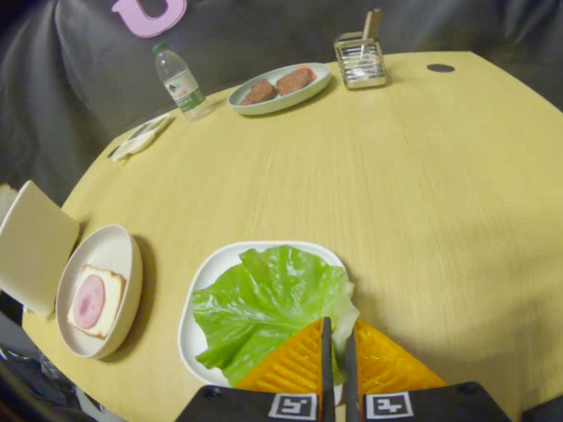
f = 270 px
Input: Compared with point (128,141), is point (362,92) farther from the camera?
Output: no
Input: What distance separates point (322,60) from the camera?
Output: 68.2 cm
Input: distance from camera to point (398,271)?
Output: 18.5 cm
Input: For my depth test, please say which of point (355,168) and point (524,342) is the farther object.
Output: point (355,168)
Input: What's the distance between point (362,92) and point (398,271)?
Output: 38.9 cm
